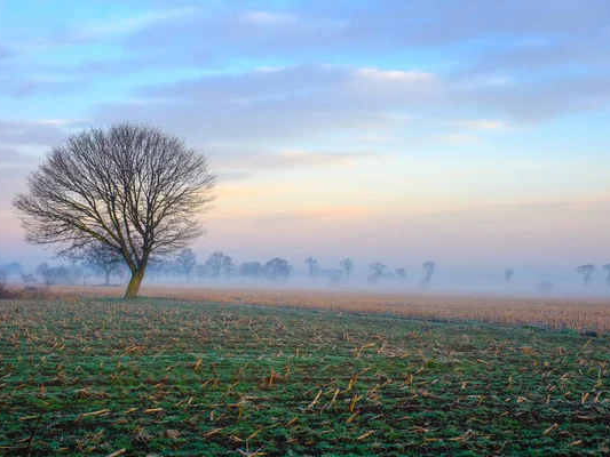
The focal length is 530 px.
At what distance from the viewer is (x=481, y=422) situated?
920 cm

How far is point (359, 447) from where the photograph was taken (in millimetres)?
7765

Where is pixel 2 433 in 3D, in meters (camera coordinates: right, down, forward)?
(-4.38, 2.98, 7.71)

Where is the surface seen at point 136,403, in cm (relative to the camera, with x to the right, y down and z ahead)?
(-305, 318, 963)

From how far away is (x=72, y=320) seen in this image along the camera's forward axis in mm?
22271

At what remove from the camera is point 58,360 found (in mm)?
13150

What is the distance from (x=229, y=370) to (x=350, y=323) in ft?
45.2

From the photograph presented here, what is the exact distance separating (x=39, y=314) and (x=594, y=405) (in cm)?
2228

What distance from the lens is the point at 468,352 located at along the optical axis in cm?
1702

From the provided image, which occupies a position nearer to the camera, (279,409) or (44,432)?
(44,432)

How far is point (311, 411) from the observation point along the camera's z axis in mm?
9515

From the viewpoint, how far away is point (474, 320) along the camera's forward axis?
31.2 m

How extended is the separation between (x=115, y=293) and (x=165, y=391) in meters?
59.4

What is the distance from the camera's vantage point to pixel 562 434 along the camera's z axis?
338 inches

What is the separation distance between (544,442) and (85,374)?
30.2 ft

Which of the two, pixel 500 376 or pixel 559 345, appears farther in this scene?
pixel 559 345

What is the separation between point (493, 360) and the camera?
51.3 ft

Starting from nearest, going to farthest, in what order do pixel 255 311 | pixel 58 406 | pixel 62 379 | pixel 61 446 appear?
pixel 61 446, pixel 58 406, pixel 62 379, pixel 255 311

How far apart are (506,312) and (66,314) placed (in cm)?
3034

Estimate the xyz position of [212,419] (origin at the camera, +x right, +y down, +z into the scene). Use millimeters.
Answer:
(-1543, 3192, 8836)

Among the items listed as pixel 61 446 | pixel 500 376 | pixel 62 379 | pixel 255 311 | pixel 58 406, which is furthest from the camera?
pixel 255 311

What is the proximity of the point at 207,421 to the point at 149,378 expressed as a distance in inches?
125
